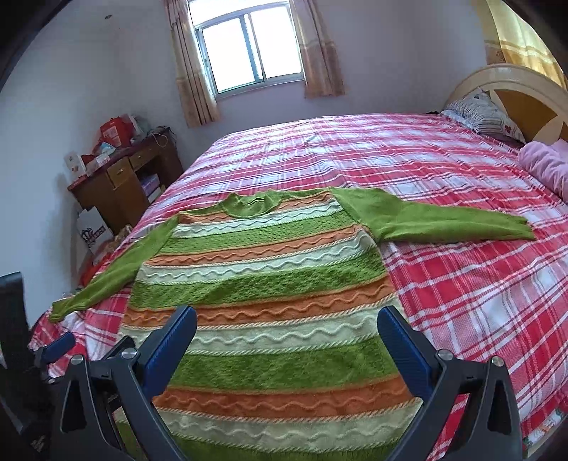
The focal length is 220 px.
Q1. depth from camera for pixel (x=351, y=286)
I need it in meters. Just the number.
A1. 0.246

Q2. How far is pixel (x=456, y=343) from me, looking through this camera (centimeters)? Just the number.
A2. 16.0

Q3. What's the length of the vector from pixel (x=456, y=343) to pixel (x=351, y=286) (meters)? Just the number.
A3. 0.147

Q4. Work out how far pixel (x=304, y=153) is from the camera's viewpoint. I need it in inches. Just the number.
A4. 26.2

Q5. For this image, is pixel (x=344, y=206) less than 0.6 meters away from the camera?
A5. Yes

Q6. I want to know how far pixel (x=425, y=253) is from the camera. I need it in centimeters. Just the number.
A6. 25.9

